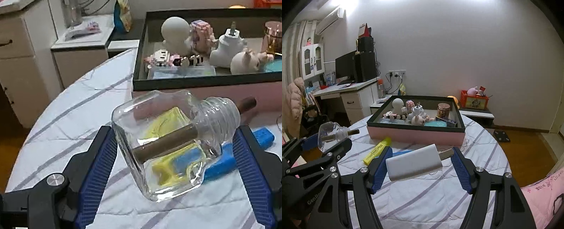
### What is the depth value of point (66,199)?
7.8 centimeters.

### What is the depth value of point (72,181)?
8.2 centimeters.

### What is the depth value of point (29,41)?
98.8 centimeters.

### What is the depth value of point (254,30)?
42.8 centimeters.

